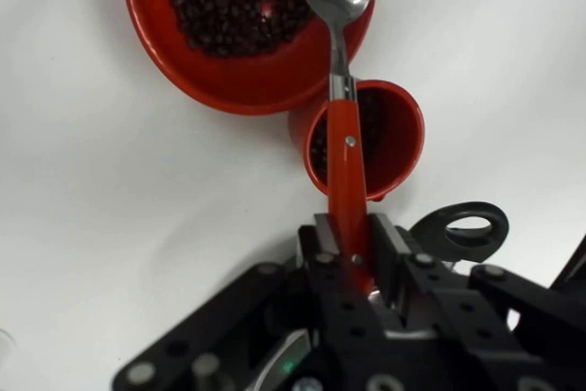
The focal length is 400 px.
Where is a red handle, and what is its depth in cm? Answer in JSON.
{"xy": [346, 205], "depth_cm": 16.7}
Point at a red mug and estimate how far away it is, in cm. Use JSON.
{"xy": [390, 166], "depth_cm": 30.7}
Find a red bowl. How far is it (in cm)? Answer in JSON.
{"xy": [257, 86], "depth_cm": 30.4}
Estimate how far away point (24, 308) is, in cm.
37.1
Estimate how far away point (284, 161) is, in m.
0.361
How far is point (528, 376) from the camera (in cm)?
7.5
